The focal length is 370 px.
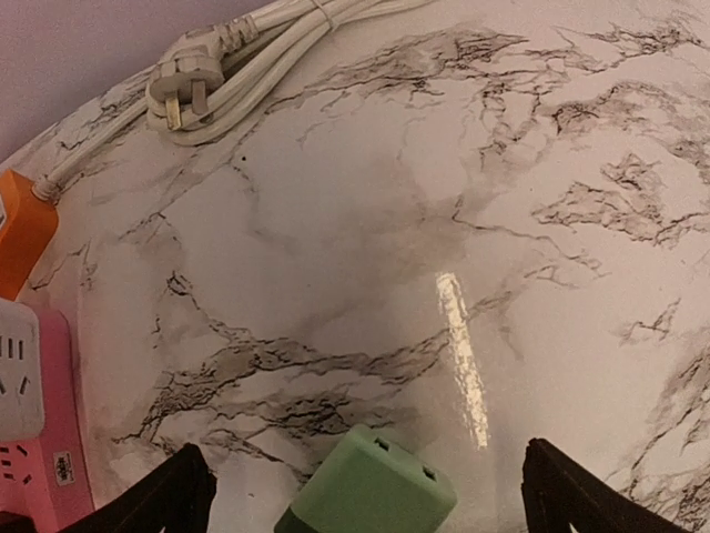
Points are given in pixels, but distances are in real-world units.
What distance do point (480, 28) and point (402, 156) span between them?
0.091m

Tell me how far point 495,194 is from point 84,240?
201mm

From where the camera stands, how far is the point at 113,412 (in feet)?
0.452

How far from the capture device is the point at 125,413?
0.137 metres

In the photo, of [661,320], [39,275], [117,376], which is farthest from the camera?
[39,275]

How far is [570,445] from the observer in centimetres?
11.2

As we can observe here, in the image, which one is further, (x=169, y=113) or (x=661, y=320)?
(x=169, y=113)

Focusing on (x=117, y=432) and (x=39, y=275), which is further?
(x=39, y=275)

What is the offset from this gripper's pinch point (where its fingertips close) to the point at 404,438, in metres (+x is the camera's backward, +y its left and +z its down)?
(-0.029, -0.014, 0.004)

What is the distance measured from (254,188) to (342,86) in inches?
2.46

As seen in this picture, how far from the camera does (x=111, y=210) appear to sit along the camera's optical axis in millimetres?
163

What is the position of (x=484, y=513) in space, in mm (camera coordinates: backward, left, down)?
(-111, -44, 85)

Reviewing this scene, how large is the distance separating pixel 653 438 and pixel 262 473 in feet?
0.501

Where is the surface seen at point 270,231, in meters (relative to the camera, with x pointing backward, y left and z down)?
(-0.146, 0.037, -0.017)

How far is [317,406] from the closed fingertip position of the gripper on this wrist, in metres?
0.039

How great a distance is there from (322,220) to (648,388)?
14.5 centimetres

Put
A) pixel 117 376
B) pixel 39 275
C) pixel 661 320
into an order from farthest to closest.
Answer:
pixel 39 275, pixel 117 376, pixel 661 320

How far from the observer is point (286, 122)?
0.158 meters

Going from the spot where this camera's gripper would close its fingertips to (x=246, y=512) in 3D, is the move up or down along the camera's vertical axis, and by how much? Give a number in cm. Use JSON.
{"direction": "down", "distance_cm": 3.9}

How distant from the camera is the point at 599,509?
55 mm

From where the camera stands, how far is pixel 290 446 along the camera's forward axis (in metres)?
0.126

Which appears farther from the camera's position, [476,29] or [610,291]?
[476,29]

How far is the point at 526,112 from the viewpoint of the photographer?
0.143m

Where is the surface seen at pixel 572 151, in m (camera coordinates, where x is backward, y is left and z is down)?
(-0.136, -0.090, -0.052)

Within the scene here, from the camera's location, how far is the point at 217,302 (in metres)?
0.142

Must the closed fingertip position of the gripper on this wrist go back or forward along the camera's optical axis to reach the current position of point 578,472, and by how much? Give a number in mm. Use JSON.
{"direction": "back", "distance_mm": 23}

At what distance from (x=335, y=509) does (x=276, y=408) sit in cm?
4.7
